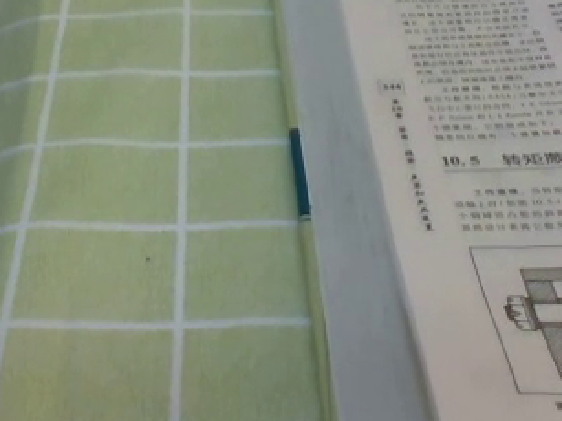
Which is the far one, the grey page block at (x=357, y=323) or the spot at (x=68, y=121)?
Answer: spot at (x=68, y=121)
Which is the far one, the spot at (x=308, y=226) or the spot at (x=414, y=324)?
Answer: spot at (x=308, y=226)
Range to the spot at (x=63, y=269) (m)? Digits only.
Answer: 0.348
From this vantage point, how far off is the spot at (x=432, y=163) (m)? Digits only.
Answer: 0.359
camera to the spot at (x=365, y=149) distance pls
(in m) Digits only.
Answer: 0.372
